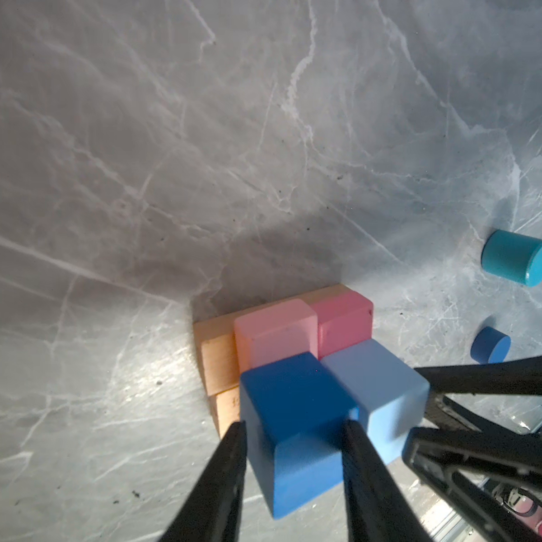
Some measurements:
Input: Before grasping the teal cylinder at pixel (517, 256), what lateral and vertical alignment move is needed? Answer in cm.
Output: 14.8 cm right and 0.4 cm up
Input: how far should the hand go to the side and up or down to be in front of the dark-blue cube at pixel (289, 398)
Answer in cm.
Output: 0.1 cm left and 0.9 cm up
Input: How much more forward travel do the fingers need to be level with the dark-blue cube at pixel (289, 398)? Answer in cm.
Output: approx. 0.8 cm
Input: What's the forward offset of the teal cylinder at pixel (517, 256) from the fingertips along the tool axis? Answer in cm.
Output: approx. 11.7 cm
